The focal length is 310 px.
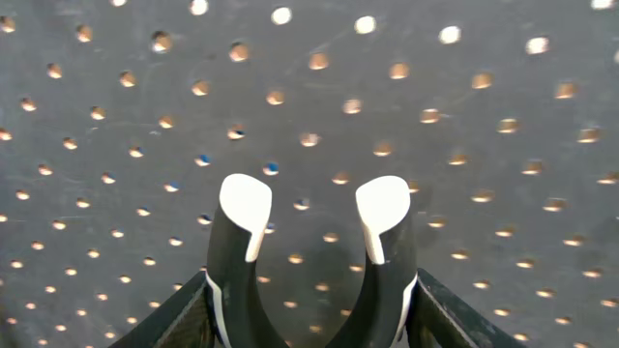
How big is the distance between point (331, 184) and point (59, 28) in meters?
0.107

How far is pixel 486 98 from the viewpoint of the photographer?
10.1cm

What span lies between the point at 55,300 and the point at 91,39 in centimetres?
12.9

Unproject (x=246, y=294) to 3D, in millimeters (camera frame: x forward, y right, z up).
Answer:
(79, -14, -30)

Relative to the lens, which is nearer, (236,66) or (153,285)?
(236,66)

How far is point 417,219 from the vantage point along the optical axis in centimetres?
12.0

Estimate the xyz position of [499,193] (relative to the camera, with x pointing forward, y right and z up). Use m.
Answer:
(0.114, 0.072, -0.007)

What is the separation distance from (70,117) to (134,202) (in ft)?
0.128

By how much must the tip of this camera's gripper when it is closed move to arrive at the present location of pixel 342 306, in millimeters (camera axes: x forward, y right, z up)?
(43, 18, -23)

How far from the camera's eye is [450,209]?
11.7 cm

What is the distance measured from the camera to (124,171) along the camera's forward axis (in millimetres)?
122

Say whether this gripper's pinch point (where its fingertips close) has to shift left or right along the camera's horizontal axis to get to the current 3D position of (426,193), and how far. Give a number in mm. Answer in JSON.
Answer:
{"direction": "right", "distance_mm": 45}

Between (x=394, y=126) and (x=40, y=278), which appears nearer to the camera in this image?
(x=394, y=126)

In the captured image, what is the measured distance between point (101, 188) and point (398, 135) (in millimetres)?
118

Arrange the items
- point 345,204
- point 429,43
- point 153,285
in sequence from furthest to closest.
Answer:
point 153,285, point 345,204, point 429,43

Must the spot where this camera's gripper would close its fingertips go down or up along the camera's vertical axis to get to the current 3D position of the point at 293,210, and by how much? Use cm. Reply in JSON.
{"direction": "up", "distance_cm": 2.2}

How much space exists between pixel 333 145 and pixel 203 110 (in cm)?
4.7

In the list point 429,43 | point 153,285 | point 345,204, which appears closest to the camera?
point 429,43

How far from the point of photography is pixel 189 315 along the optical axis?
0.253ft

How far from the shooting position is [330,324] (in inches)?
5.68

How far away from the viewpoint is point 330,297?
13.8 centimetres

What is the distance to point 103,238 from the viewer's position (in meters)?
0.135

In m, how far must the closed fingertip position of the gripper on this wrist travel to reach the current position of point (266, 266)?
0.041

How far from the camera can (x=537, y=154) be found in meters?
0.107

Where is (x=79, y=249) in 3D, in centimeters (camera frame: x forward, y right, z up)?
(13.9, -10.0, -3.4)
